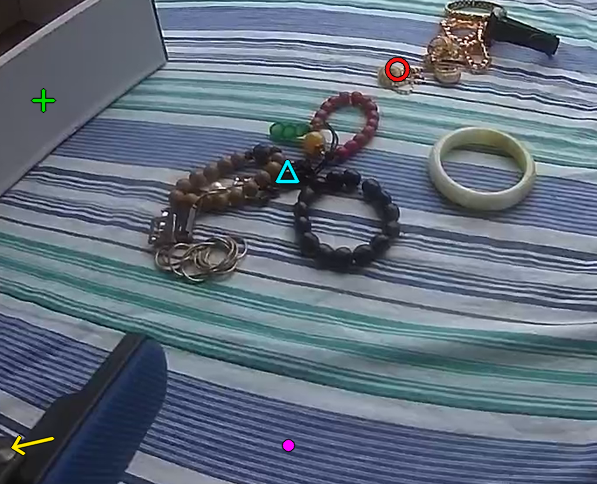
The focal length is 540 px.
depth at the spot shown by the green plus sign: 0.402 m
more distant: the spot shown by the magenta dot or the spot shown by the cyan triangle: The spot shown by the cyan triangle
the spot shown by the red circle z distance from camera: 0.445 m
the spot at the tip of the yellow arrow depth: 0.078 m
